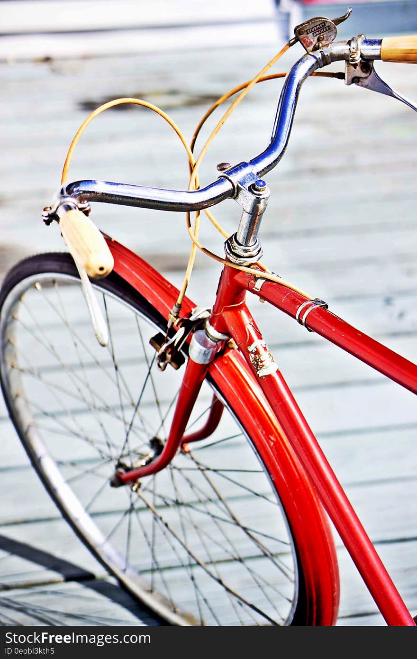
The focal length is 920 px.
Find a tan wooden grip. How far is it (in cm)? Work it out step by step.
Location: (86, 243)
Opposite edges: (66, 212), (105, 275)
Size in the image = √((105 − 66)² + (275 − 212)²) = 74 px
Real size ≈ 7.7 cm
Distance = focal length × real size / size in the image = 920 × 7.7 / 74 = 95.7 cm
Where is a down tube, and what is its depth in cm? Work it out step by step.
Location: (319, 468)
Opposite edges: (232, 307), (403, 624)
Size in the image = √((403 − 232)² + (624 − 307)²) = 360 px
Real size ≈ 46.0 cm
Distance = focal length × real size / size in the image = 920 × 46.0 / 360 = 117.6 cm
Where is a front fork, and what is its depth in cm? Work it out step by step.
Location: (182, 410)
Opposite edges: (136, 481), (219, 339)
Size in the image = √((219 − 136)² + (481 − 339)²) = 164 px
Real size ≈ 24.1 cm
Distance = focal length × real size / size in the image = 920 × 24.1 / 164 = 135.2 cm
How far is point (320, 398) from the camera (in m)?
1.93
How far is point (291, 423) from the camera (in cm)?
117.5
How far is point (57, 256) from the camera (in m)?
1.38
